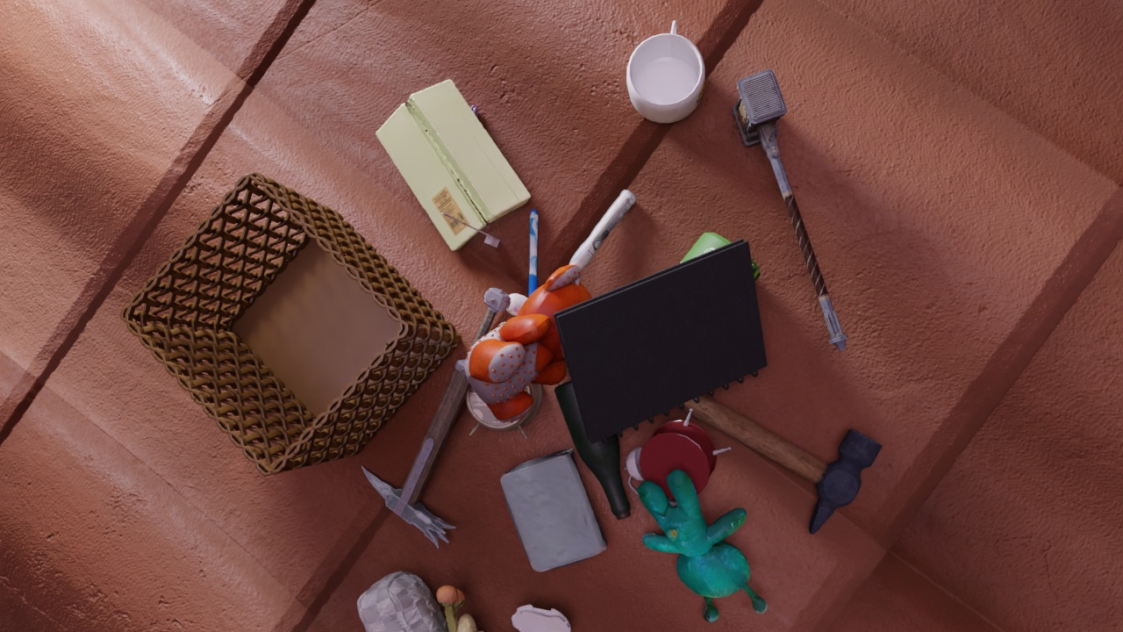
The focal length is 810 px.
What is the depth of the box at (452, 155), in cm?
101.0
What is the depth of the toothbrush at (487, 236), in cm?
94.1
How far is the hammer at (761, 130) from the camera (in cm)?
92.7
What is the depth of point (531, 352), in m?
0.85
